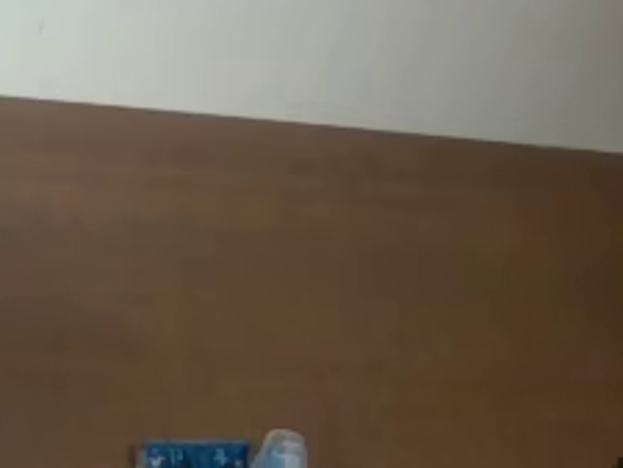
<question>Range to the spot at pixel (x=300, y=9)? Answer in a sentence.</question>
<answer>The depth of the spot at pixel (x=300, y=9) is 609 mm.</answer>
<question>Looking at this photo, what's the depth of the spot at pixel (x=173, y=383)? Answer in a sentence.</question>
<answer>The spot at pixel (x=173, y=383) appears at a camera distance of 378 mm.</answer>
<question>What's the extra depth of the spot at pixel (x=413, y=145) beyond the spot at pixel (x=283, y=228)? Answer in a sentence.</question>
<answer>The spot at pixel (x=413, y=145) is more remote from the camera than the spot at pixel (x=283, y=228) by 135 mm.</answer>
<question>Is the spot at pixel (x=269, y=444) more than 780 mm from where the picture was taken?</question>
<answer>No</answer>
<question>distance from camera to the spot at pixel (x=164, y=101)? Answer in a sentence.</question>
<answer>Seen from the camera, the spot at pixel (x=164, y=101) lies at a depth of 626 mm.</answer>
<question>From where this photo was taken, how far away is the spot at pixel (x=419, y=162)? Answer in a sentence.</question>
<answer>The camera sees the spot at pixel (x=419, y=162) at a depth of 626 mm.</answer>
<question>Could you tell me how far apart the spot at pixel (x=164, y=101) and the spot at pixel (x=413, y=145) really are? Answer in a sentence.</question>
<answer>Measured in 3D, the distance from the spot at pixel (x=164, y=101) to the spot at pixel (x=413, y=145) is 174 mm.</answer>
